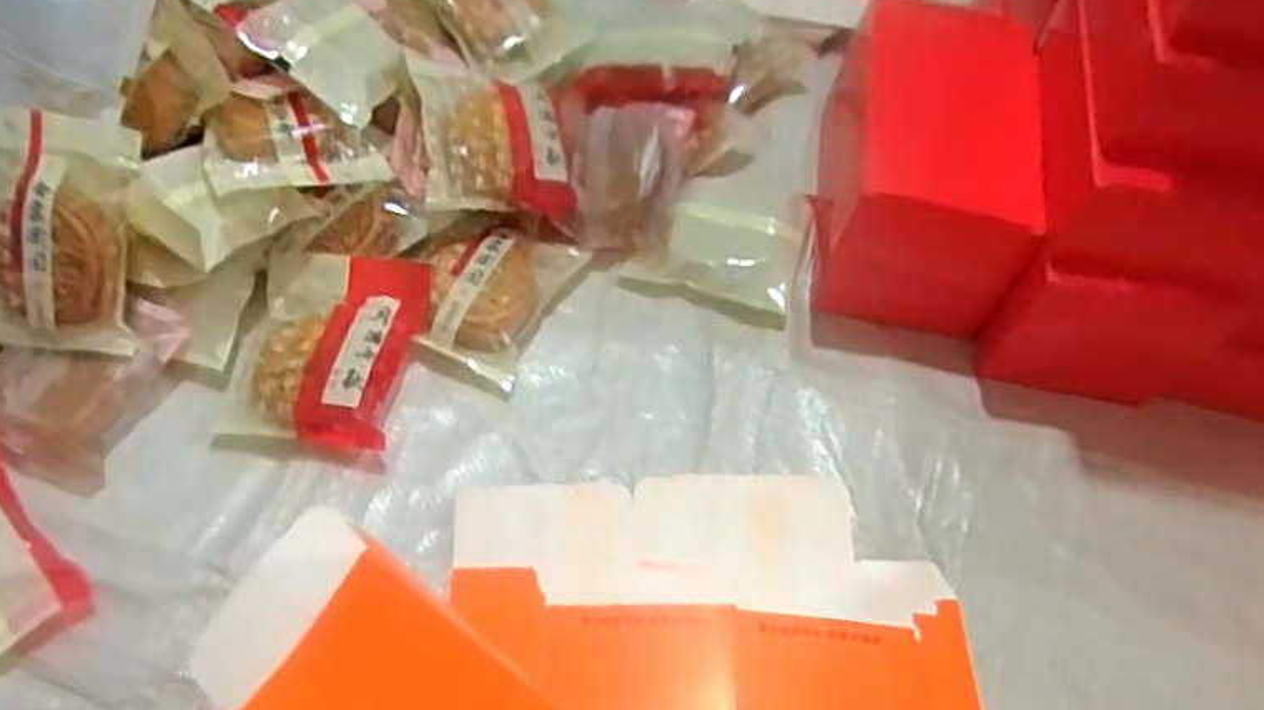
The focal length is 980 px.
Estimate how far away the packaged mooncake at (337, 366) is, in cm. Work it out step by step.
Edges: (366, 256), (303, 446)
Actual size ≈ 11.3 cm
Size in the image = sqrt((366 - 303)^2 + (446 - 256)^2) = 200 px
Depth = focal length * actual size / size in the image = 980 * 11.3 / 200 = 55.4 cm
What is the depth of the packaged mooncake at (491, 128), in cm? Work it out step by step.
Edges: (407, 55), (573, 214)
Actual size ≈ 13.5 cm
Size in the image = sqrt((573 - 407)^2 + (214 - 55)^2) = 230 px
Depth = focal length * actual size / size in the image = 980 * 13.5 / 230 = 57.5 cm
